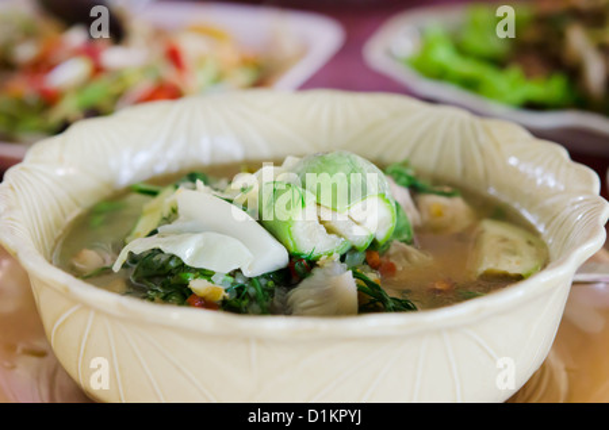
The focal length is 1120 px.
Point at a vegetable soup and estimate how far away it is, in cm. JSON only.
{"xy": [302, 241], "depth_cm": 35.4}
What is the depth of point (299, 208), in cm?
35.4
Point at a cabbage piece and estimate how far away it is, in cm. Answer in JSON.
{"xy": [194, 250], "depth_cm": 35.5}
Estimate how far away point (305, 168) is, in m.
0.374
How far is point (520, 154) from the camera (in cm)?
43.4
